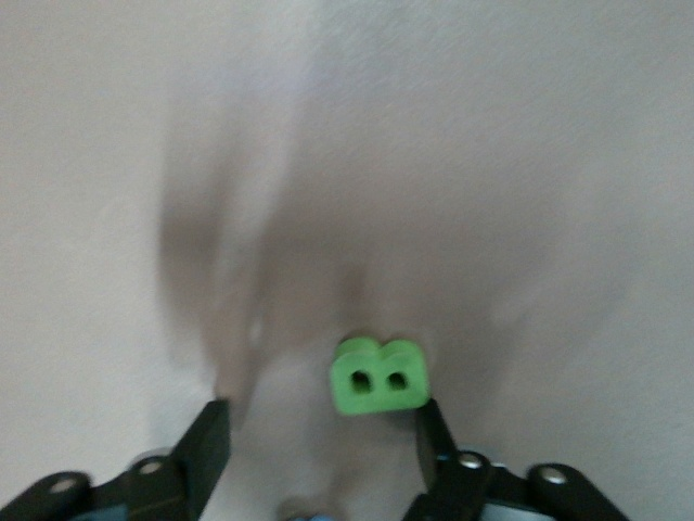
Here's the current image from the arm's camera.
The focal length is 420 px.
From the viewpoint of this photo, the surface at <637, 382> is 14.1 cm away.
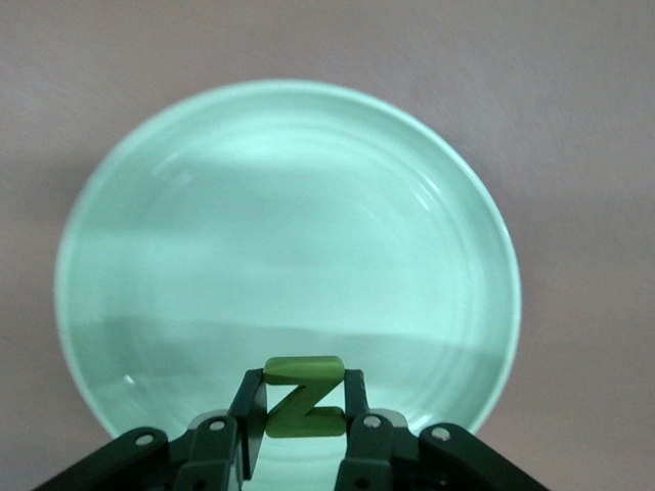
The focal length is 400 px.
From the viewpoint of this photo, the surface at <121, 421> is 18.5 cm away.
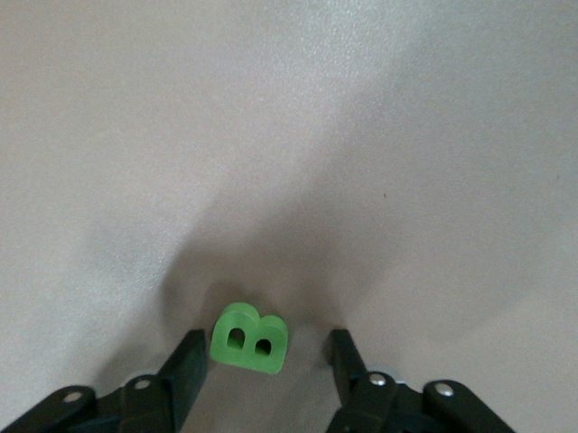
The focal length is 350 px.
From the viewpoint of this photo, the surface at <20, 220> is 14.0 cm away.
